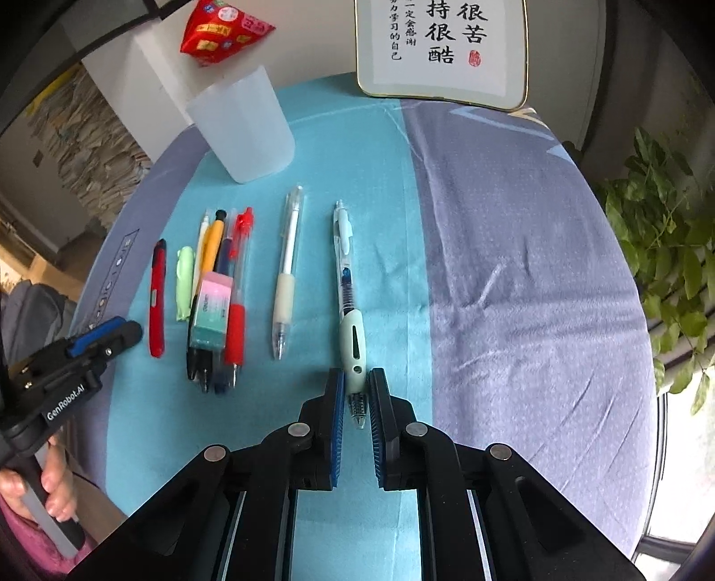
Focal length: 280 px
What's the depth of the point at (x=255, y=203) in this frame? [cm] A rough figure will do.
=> 21cm
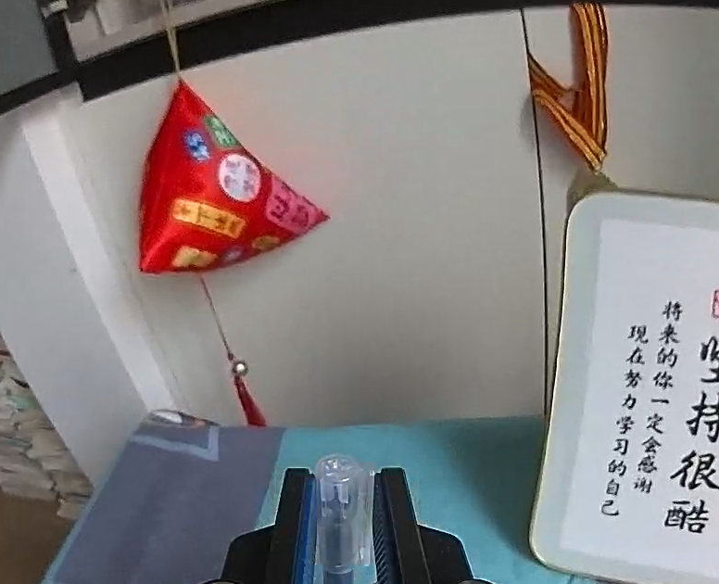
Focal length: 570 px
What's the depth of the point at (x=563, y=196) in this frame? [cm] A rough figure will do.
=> 56cm
